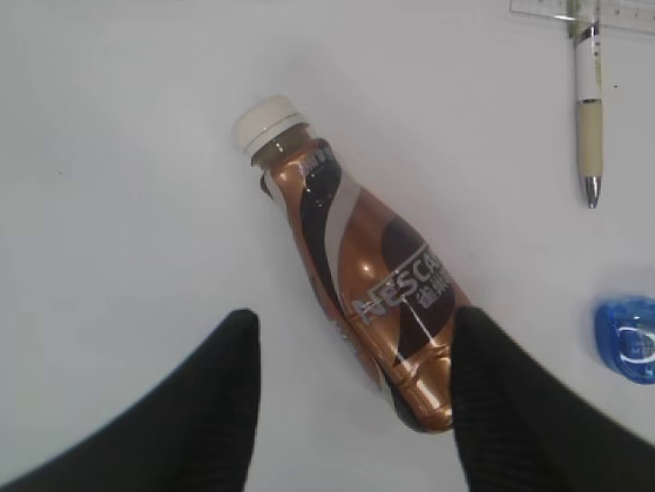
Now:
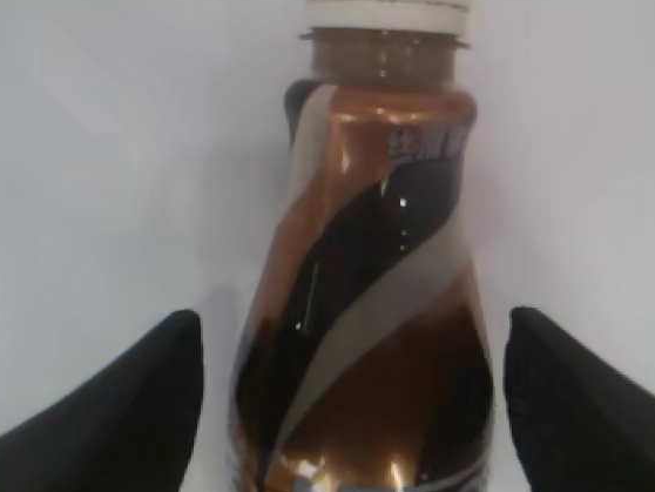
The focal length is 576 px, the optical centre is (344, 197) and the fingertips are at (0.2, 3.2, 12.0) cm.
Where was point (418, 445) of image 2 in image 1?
[381, 258]
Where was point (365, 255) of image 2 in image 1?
[319, 211]
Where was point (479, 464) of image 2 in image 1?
[419, 251]
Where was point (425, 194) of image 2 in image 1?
[325, 178]
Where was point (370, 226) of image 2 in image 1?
[313, 201]
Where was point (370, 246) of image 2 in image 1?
[318, 207]
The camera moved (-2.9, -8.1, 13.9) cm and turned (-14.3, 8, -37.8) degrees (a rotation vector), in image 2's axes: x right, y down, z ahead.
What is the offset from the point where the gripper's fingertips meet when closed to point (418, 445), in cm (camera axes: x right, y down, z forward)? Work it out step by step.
Match in image 1: (381, 258)
Lens distortion: small
With the camera's turn undone = (381, 258) rotated by (14.3, -8, 37.8) degrees = (307, 108)
Shift in y = 108 - 445 = -337 px
Pixels from centre = 108 - 197 = -89 px
Depth = (focal length × move down - pixels from centre × move ahead) / shift = (576 × (-8.1) - (-89) × 13.9) / (-337) = (-4665.6 - (-1237.1)) / (-337) = -3428.5 / (-337) = 10.2 cm
Right of the camera = (x - centre x) × depth / focal length = (418 - 344) × 10.2 / 576 = 1.3 cm
Down from the camera = (y - centre y) × depth / focal length = (445 - 197) × 10.2 / 576 = 4.4 cm
From the fingertips = (right, down, depth) - fingertips = (1.3, 4.4, 10.2) - (0.2, 3.2, 12.0) = (1.1, 1.2, -1.8) cm
Between the fingers? yes
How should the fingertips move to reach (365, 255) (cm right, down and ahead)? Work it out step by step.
Match in image 1: (319, 211)
Lens distortion: small
With the camera's turn undone = (319, 211) rotated by (14.3, -8, 37.8) degrees = (285, 29)
Shift in y = 29 - 255 = -226 px
Pixels from centre = 29 - 197 = -168 px
Depth = (focal length × move down - pixels from centre × move ahead) / shift = (576 × (-8.1) - (-168) × 13.9) / (-226) = (-4665.6 - (-2335.2)) / (-226) = -2330.4 / (-226) = 10.3 cm
Right of the camera = (x - centre x) × depth / focal length = (365 - 344) × 10.3 / 576 = 0.4 cm
Down from the camera = (y - centre y) × depth / focal length = (255 - 197) × 10.3 / 576 = 1.0 cm
From the fingertips = (right, down, depth) - fingertips = (0.4, 1.0, 10.3) - (0.2, 3.2, 12.0) = (0.2, -2.2, -1.7) cm
Between the fingers? no
